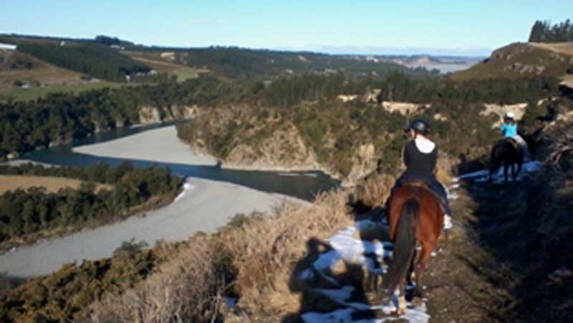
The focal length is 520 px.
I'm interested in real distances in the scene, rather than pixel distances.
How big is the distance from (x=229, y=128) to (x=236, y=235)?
57.1 metres

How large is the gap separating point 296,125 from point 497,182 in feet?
161

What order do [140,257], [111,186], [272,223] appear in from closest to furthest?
[272,223] → [140,257] → [111,186]

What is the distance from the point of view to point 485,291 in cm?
510

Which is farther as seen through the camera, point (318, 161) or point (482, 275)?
point (318, 161)

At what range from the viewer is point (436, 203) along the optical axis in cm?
520

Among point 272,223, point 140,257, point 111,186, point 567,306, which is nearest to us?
point 567,306

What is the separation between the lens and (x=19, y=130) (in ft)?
219

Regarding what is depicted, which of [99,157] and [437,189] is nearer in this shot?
[437,189]

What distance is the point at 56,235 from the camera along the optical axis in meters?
32.1

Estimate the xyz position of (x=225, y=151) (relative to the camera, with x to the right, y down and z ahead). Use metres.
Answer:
(-6.96, -1.11, 59.25)

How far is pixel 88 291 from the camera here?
12.1m

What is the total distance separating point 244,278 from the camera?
6.37m

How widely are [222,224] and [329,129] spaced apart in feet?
94.1

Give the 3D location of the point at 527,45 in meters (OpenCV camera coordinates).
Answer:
(32.37, -15.54, 69.19)

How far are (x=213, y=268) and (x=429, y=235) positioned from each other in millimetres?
2781

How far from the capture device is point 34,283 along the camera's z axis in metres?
15.5

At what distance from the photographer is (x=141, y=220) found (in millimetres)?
33938

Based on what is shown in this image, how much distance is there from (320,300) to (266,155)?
5117cm

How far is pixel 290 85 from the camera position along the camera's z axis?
72188 millimetres

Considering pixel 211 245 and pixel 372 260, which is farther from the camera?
pixel 211 245

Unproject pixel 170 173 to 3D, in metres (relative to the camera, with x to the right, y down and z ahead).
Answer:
(-10.46, 1.07, 46.56)

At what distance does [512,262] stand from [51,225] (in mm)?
33018
